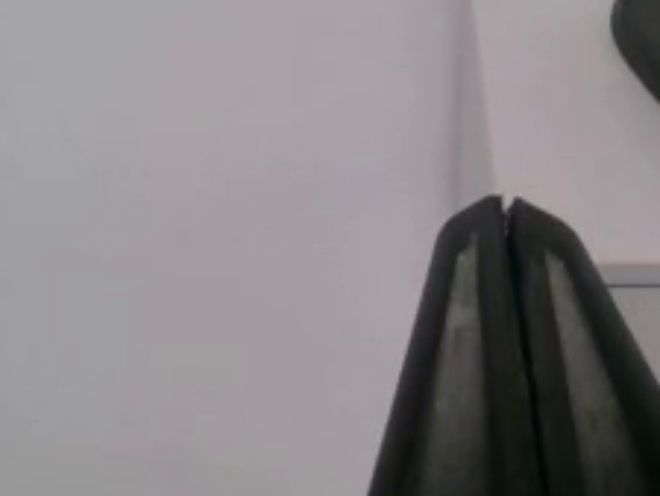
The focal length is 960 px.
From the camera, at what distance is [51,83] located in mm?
523

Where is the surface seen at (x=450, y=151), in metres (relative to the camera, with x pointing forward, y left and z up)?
(0.534, -0.068, 0.054)

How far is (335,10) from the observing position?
0.49m

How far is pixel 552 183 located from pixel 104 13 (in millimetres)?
294

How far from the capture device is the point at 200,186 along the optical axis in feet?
1.83

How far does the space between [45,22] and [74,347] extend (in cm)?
22.5

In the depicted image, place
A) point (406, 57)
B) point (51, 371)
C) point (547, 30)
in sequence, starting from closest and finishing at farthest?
point (547, 30) → point (406, 57) → point (51, 371)

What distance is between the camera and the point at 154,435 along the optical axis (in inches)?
26.97

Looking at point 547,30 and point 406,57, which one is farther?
point 406,57

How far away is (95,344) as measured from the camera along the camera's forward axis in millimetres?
634

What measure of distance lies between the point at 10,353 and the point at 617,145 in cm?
46.3

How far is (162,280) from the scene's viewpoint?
600 millimetres

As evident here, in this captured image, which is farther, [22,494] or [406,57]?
[22,494]

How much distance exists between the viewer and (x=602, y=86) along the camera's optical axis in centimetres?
33.6

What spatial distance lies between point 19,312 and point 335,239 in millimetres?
209

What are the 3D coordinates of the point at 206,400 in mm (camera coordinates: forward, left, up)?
(662, 83, -105)

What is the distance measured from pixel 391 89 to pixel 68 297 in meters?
0.25

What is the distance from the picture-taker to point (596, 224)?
10.77 inches

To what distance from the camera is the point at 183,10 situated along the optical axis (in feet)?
1.62

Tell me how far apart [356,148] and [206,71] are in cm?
9.0

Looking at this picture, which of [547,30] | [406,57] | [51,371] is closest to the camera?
[547,30]

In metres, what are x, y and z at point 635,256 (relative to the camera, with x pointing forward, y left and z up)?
(0.261, -0.086, -0.002)
